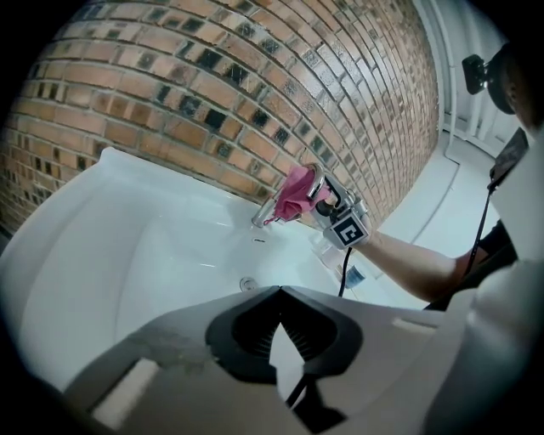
1. Between the spot at pixel <392, 198> and the spot at pixel <185, 170>, what's closest to the camera?
the spot at pixel <185, 170>
2. i need the depth for the spot at pixel <259, 241>
Round it.
16 in
3. how far is the spot at pixel <166, 247> from the spot at pixel <392, 198> in real life
Round it.
56 in
